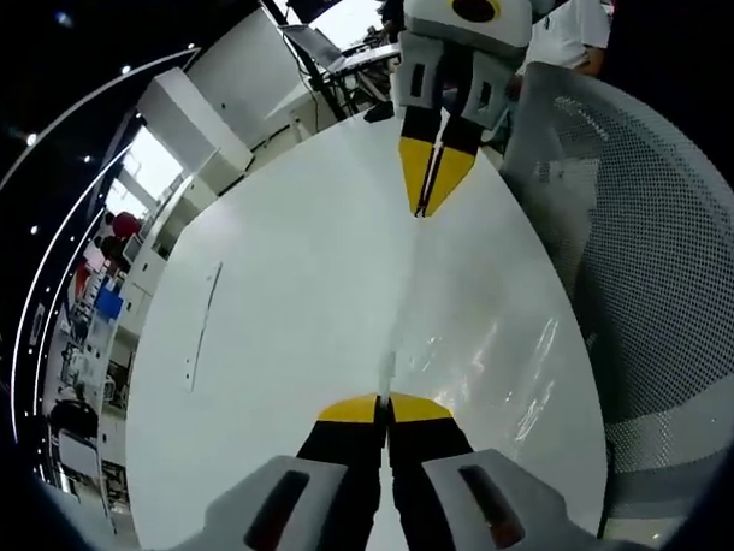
Which of these is closer to the viewer: pixel (302, 421) or pixel (212, 407)?
1: pixel (302, 421)
2: pixel (212, 407)

1

At what distance from the camera does pixel (254, 170) appear?
1: 1641.4 cm
2: 362.8 cm
3: 771.6 cm

2

From the camera, how far is pixel (238, 380)?
1: 15.8 cm
2: 45.9 cm
3: 32.2 cm
4: 22.5 cm

3

Compare the depth of pixel (401, 297) and pixel (407, 227); which is closer to the camera?
1: pixel (407, 227)
2: pixel (401, 297)

2

